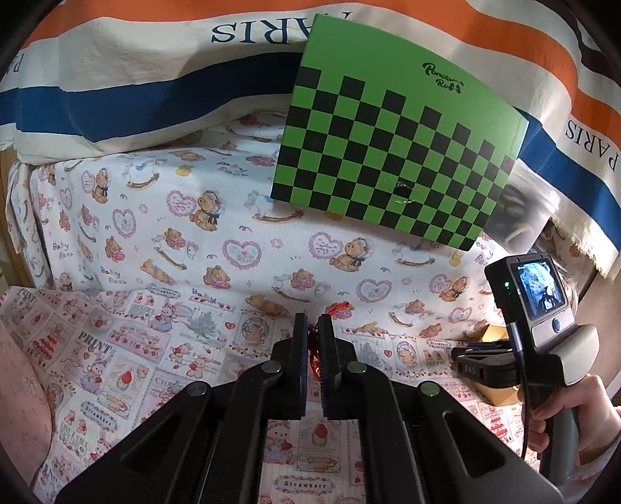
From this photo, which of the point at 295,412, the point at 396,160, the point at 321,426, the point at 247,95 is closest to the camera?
the point at 295,412

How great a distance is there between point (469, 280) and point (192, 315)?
11.79 inches

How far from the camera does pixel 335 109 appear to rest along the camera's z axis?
0.119 metres

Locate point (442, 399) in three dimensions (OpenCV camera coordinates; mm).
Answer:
(43, 45, 58)

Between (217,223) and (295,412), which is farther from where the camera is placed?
(217,223)

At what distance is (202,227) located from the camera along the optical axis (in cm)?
19.4

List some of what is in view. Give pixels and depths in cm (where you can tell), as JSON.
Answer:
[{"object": "red string bracelet", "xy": [335, 309]}, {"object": "bear-print cushion", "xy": [175, 217], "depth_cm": 18.7}]

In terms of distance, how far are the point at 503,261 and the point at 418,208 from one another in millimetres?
84

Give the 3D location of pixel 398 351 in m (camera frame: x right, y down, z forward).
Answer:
(0.103, 0.107, 0.248)

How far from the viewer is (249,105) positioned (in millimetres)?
220

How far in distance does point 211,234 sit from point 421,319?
245 mm

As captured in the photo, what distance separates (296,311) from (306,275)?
5.1 cm

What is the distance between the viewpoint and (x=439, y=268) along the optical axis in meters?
0.211

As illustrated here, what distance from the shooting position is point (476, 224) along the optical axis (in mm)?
159

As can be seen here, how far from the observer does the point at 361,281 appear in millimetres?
223

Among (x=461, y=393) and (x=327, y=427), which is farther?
(x=461, y=393)

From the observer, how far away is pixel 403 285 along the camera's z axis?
22.5cm

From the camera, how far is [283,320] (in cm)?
24.8
